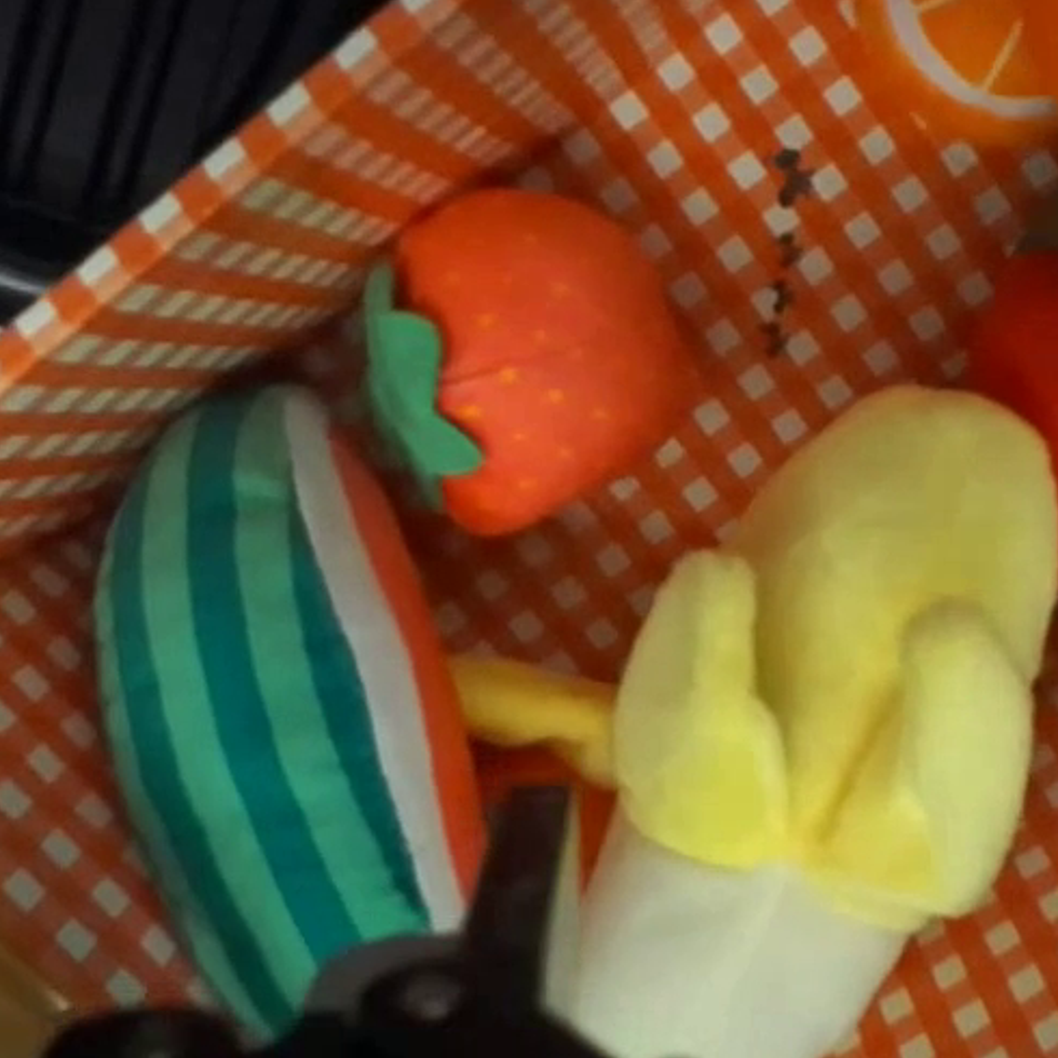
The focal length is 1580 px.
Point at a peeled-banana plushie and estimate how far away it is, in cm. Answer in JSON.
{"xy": [815, 756], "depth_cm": 22.4}
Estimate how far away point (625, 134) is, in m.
0.285
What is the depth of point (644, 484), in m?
0.302
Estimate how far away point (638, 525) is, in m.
0.305
